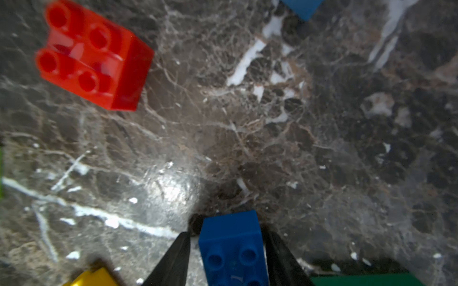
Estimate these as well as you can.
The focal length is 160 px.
Fingertips to the dark blue lego brick @ (231, 247), what's the distance? I need it in m. -> 0.017 m.
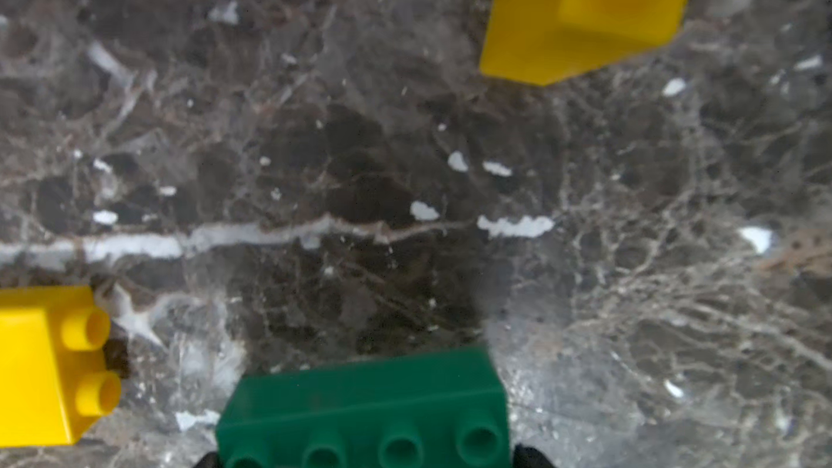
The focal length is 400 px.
Fingertips to the dark green brick @ (361, 419), what's the distance? I need it in m. -> 0.019 m.
